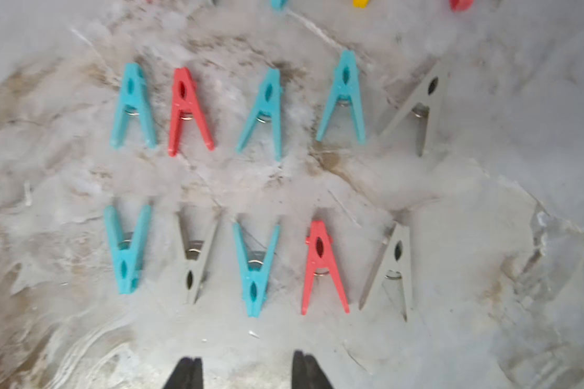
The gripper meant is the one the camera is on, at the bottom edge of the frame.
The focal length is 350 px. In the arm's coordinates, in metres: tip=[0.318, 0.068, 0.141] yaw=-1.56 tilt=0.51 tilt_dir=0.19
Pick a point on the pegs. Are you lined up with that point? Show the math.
Pegs: at (270, 111)
Where the gripper would land: (270, 268)
Offset right in the picture ≈ -0.001 m
Offset up in the picture ≈ 0.092 m
Picture right, in the arm's axes = (cos(yaw), sin(yaw)) = (cos(-1.56), sin(-1.56)) = (0.011, -1.000)
Picture up, in the arm's axes = (-sin(yaw), cos(yaw)) = (1.000, 0.011)
Move = offset right · picture right + offset up · picture up = -0.001 · (0.011, -1.000) + 0.092 · (1.000, 0.011) = (0.092, 0.002) m
Goal = tip + move = (0.318, 0.068) + (0.092, 0.002) = (0.410, 0.070) m
Distance to move = √(0.092² + 0.002²) = 0.092 m
Lined up (within 0.02 m)? 0.092 ≥ 0.02, so no
